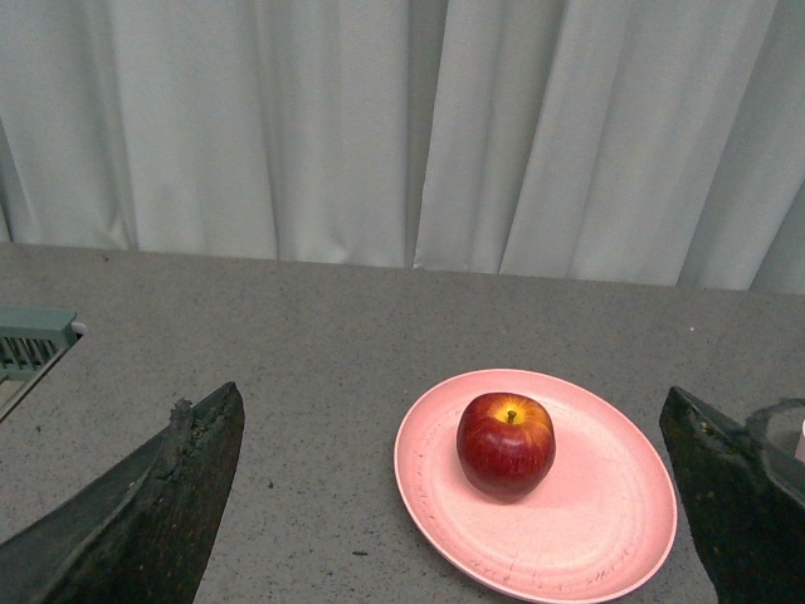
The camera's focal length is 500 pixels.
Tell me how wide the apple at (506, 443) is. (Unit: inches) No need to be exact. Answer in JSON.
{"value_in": 3}

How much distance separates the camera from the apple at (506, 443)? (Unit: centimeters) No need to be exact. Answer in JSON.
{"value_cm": 37}

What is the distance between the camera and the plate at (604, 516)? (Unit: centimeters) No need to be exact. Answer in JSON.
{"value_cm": 40}

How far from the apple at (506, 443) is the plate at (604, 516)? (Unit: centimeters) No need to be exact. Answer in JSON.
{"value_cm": 11}

